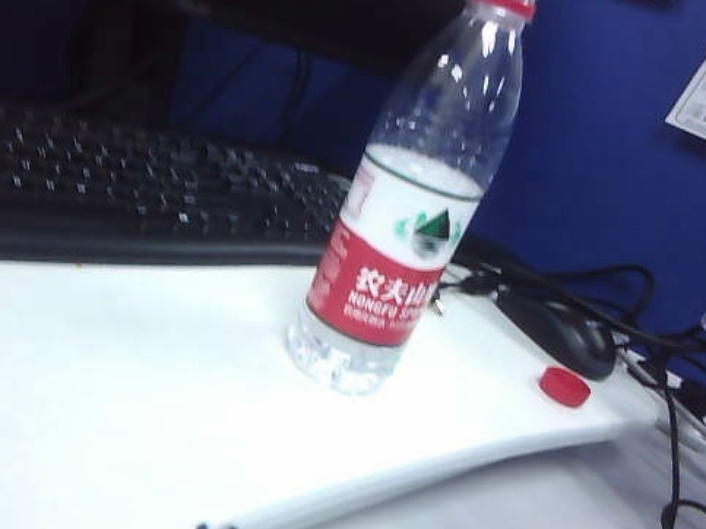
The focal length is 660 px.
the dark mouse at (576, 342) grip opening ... 4.0 cm
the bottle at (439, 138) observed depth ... 30.3 cm
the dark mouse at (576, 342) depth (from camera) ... 50.2 cm
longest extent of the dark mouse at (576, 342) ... 11.1 cm
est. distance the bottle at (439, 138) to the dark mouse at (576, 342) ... 27.6 cm
